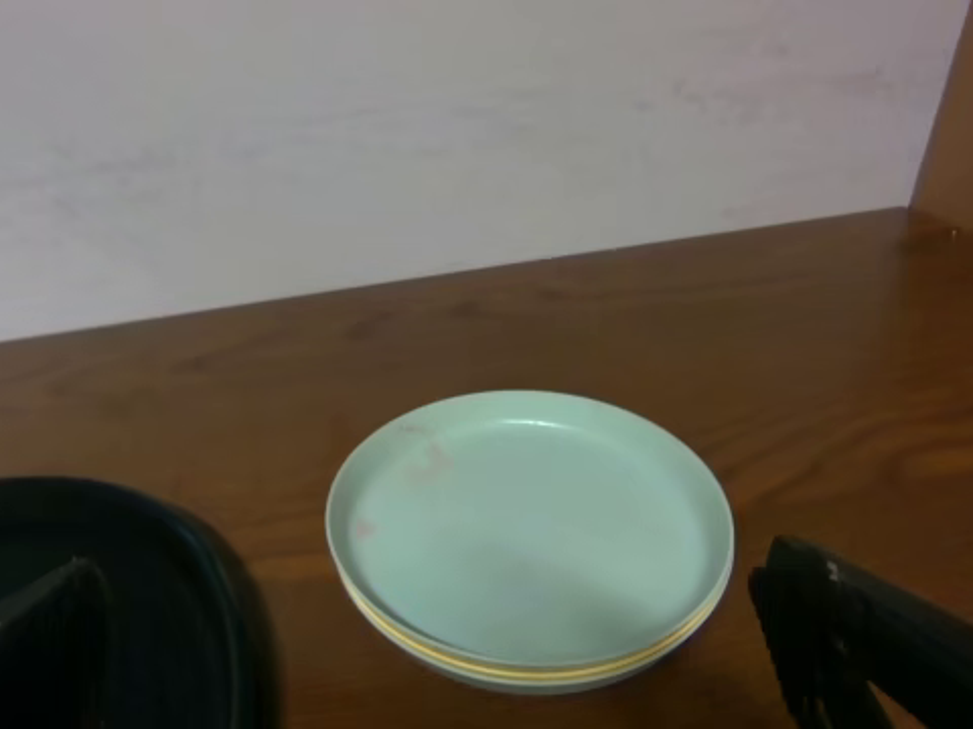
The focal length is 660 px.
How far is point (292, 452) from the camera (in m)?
0.413
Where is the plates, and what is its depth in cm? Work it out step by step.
Location: (528, 531)
Edge pixels: (329, 542), (734, 542)
Size in pixels = 734 - 329 = 405 px
Physical size ≈ 18.3 cm
Depth = focal length * physical size / size in pixels = 660 * 18.3 / 405 = 29.8 cm
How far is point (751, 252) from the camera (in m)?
0.597
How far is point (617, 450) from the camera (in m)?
0.365
